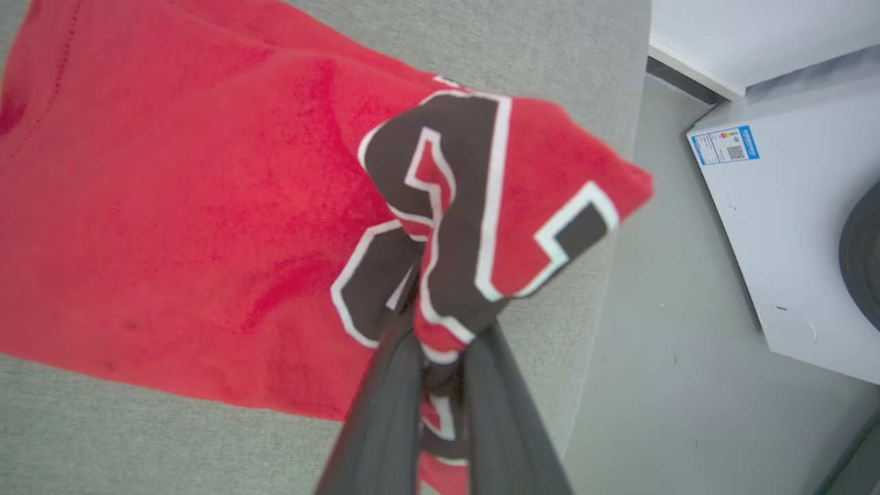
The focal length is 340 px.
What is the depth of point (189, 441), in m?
0.16
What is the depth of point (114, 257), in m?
0.14
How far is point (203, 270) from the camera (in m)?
0.15
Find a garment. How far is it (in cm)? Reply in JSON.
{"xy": [172, 207], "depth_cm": 14.7}
